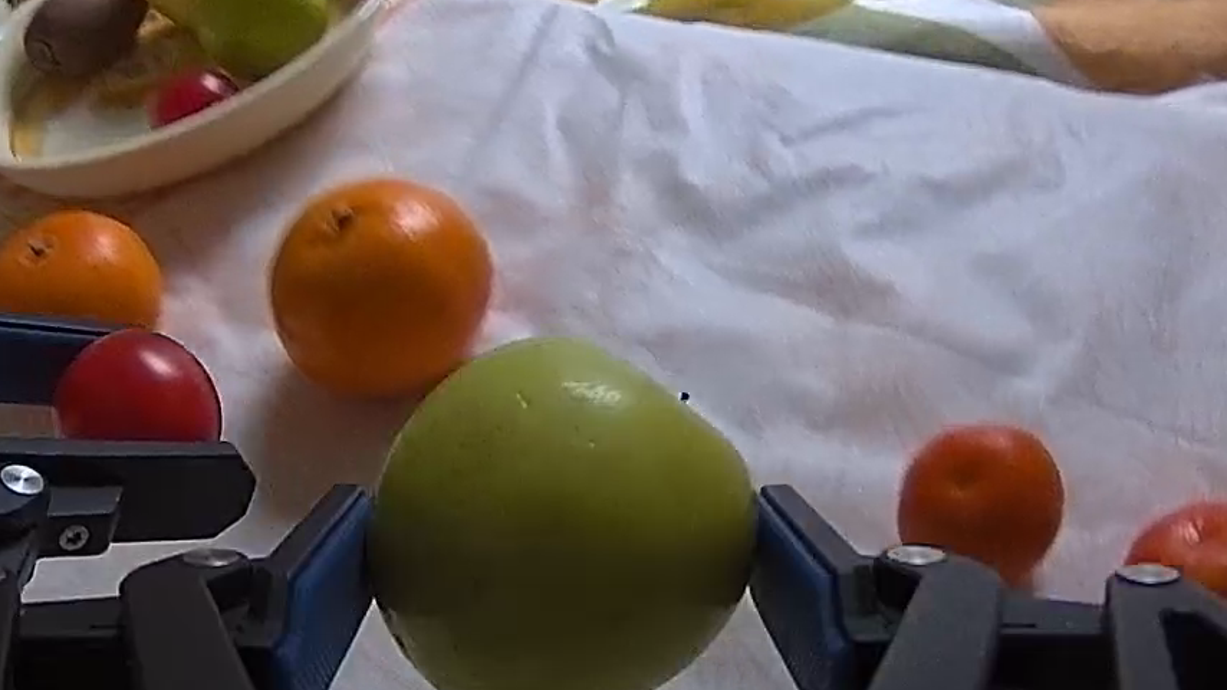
Question: If this photo were flipped vertically, top to bottom, would the green fruit at column 559, row 546 be on the left or right side of the brown kiwi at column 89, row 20?
Answer: Right.

Question: Would an on-camera flash light the brown kiwi less strongly than the small red tomato at column 137, row 384?
Answer: Yes.

Question: Would the NumPy slice img[:, img.shape[1] // 2:] include the brown kiwi?
Answer: No.

Question: If this image were projected onto a thin screen and watched from in front of the screen, would the green fruit at column 559, row 546 appear to the left or right of the small red tomato at column 137, row 384?
Answer: Right.

Question: If the two objects were actually the same size, which would look bigger in the image, the green fruit at column 559, row 546 or the small red tomato at column 137, row 384?
Answer: The green fruit.

Question: Someone directly behind the camera, looking where it looks, wants to face the small red tomato at column 137, row 384. Should they turn left or right?
Answer: Left.

